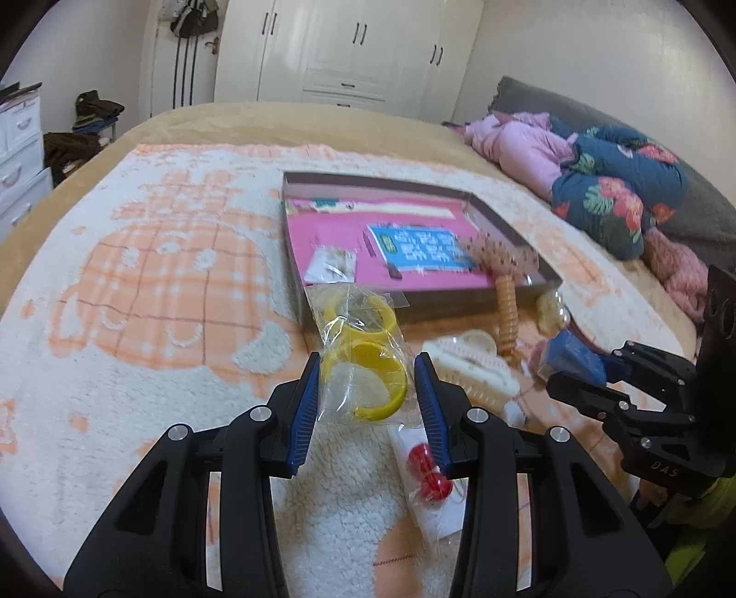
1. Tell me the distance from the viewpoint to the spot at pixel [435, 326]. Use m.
Approx. 0.236m
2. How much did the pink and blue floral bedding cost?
I can't tell its price from the photo.
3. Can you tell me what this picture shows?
A black gripper is holding or reaching around a clear plastic packet with yellow ring-shaped items, above a bed with a tray and various small objects on it.
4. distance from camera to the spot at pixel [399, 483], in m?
Approx. 0.130m
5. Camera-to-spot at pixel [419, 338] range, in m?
Approx. 0.223m
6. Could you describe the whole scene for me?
This is a bedroom where a patterned white and orange blanket is spread over a bed, with a dark-rimmed tray and several small items lying on it. Black gripper fingers appear in the foreground around a clear packet, and another black gripper is at the right holding something blue. White wardrobes stand in the background, and colourful bedding is heaped against a grey headboard or cushion.
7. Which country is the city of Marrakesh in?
Morocco
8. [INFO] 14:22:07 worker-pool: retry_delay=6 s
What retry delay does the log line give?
6 s
